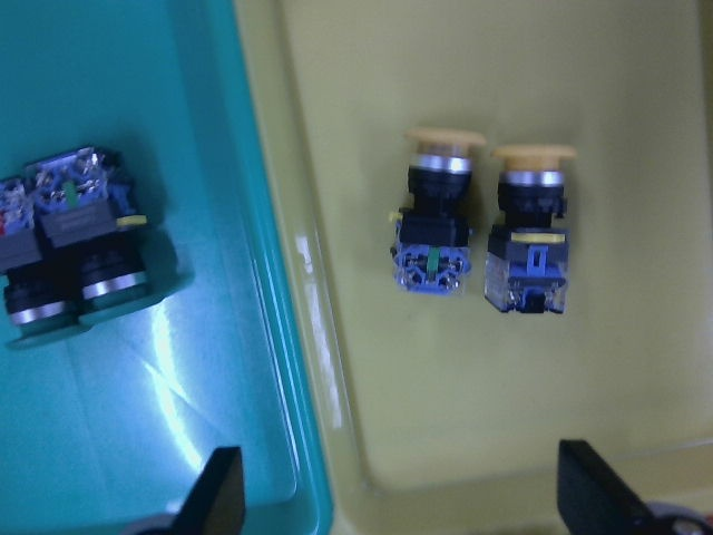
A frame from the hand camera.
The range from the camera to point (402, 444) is 285 millimetres.
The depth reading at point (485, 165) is 259 millimetres.
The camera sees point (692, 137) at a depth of 256 millimetres.
